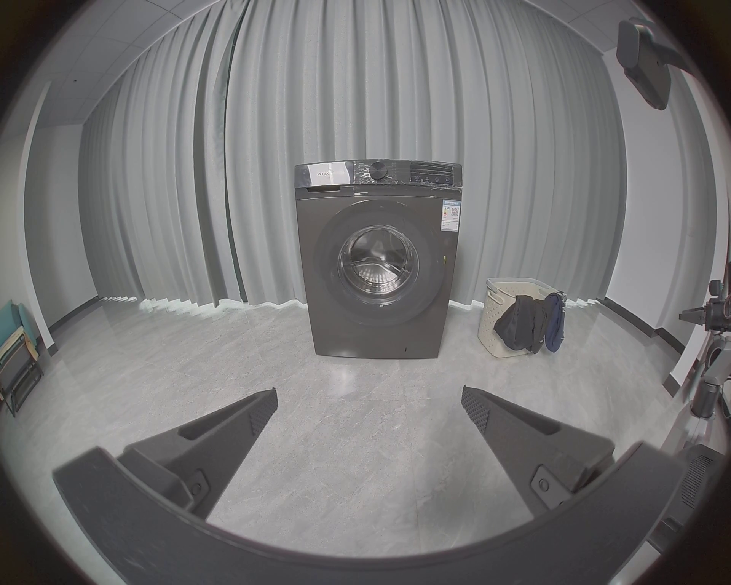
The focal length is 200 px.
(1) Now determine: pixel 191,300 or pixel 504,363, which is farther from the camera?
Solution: pixel 191,300
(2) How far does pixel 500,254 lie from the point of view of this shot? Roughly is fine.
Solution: 47 inches
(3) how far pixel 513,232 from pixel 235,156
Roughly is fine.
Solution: 78 inches
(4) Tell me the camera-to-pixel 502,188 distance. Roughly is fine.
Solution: 41 inches
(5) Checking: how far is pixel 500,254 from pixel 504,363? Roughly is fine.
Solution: 30 inches
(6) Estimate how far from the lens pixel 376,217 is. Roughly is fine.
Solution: 25 inches
